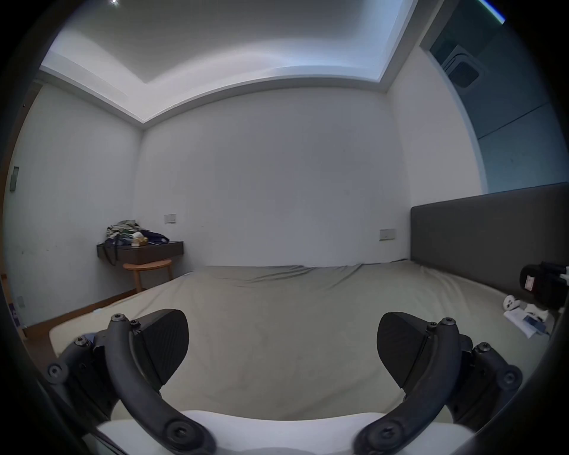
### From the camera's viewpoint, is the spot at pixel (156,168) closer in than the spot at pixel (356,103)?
no

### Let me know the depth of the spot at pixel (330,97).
1.43 m.

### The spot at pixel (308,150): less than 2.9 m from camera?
yes

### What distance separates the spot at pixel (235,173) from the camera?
Somewhere near 1.53 m.

